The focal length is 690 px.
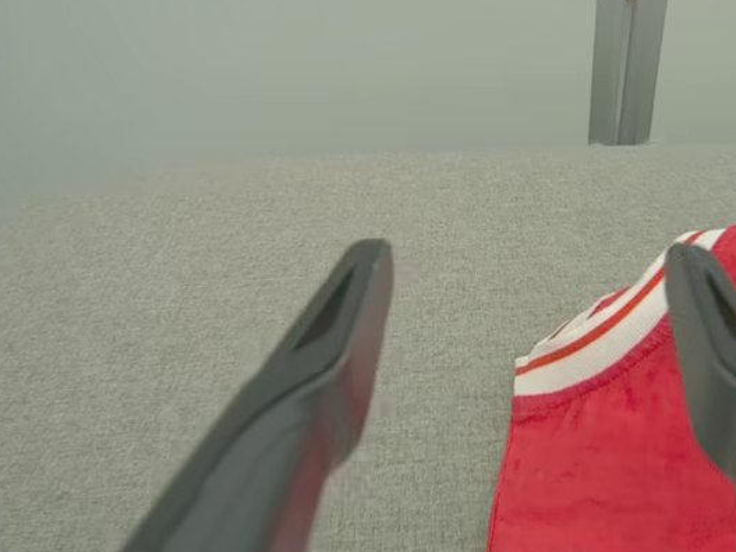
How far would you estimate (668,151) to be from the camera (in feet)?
1.454

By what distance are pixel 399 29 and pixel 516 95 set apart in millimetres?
150

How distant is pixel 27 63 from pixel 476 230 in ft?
2.073

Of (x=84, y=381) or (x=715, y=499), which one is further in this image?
(x=84, y=381)

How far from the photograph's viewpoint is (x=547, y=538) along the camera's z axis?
208mm

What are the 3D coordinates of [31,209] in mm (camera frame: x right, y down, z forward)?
(-214, -44, 485)

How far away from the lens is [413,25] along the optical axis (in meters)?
0.727

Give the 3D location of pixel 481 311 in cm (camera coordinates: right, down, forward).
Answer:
(5.3, 1.7, 31.4)

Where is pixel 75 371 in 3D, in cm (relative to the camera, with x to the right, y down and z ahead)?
(-12.3, 4.0, 32.3)

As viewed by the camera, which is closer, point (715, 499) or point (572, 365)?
point (715, 499)

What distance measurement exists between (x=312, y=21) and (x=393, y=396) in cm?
56.5

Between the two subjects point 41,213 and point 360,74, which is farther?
point 360,74

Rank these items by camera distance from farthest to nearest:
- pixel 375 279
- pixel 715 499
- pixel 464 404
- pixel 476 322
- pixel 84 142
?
pixel 84 142
pixel 476 322
pixel 464 404
pixel 715 499
pixel 375 279

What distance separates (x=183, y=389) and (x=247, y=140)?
564 millimetres

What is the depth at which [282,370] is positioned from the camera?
0.084 metres

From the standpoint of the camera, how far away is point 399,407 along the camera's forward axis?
0.895ft

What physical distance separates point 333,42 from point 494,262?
1.584 feet

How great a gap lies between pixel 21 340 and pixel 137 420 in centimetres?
9.6

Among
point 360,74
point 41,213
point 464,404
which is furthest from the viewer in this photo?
point 360,74

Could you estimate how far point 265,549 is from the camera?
7.0 centimetres

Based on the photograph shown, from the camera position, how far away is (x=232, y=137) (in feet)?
2.699

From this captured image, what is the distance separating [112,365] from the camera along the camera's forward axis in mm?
321

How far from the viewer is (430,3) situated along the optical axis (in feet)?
2.338
